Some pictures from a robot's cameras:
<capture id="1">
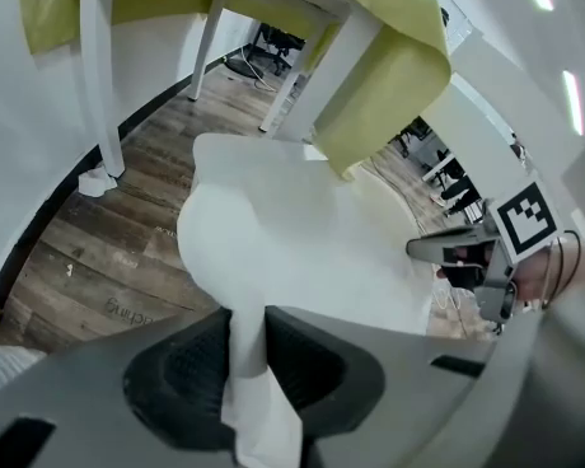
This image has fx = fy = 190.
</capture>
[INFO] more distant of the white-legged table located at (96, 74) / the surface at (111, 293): surface at (111, 293)
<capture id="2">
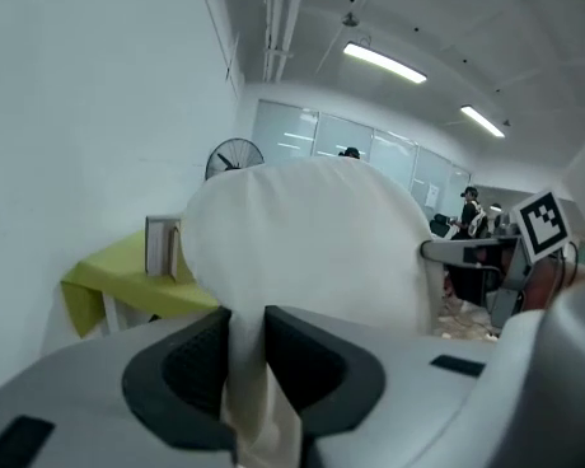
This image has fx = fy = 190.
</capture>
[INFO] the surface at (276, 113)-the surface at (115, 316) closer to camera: surface at (115, 316)
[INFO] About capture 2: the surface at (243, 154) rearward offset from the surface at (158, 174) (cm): 124.1
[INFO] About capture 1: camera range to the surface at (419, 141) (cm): 331.3
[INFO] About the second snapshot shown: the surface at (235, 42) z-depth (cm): 153.4
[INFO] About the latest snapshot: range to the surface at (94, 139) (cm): 35.0
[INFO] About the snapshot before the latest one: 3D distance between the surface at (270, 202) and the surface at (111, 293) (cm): 58.0
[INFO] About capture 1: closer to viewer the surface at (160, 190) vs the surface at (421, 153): surface at (160, 190)
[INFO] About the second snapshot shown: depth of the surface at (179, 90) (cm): 78.7
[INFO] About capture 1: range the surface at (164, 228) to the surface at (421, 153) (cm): 457.5
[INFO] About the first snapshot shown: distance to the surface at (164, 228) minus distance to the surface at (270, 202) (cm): 37.7
